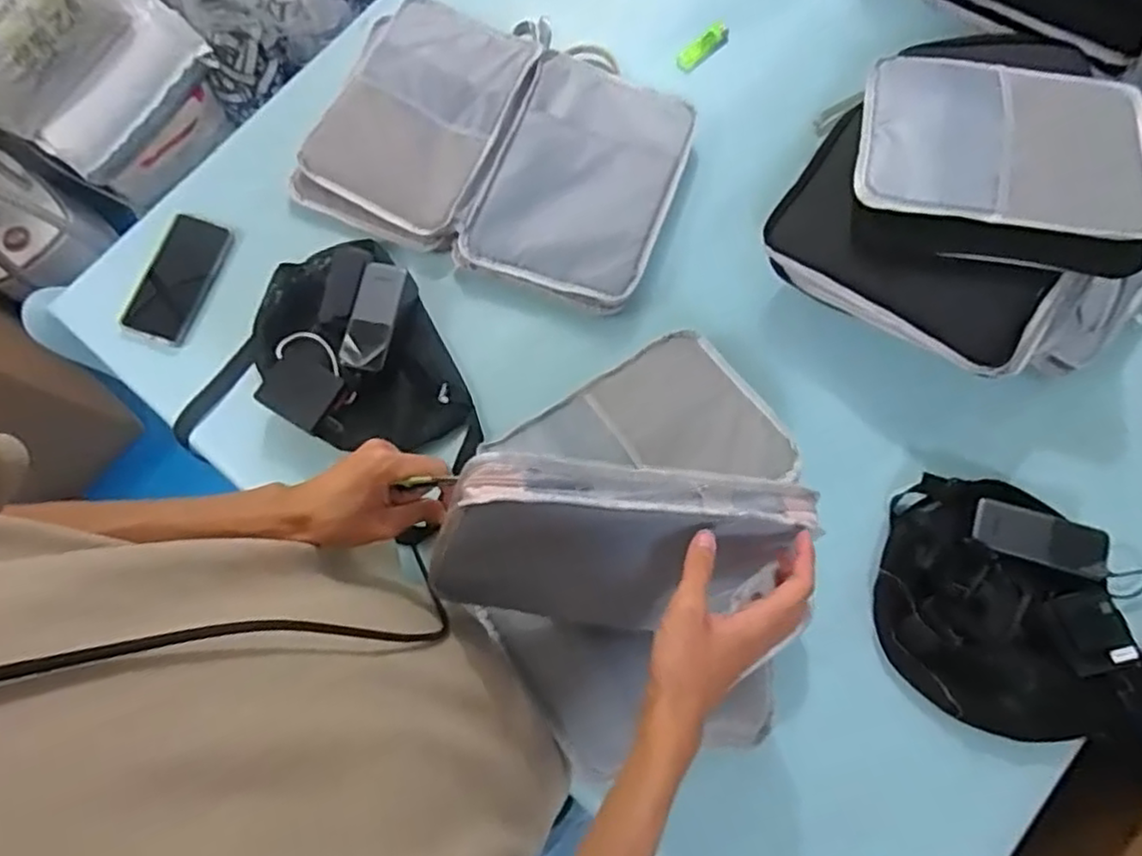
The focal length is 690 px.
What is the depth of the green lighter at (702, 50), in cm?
90.7
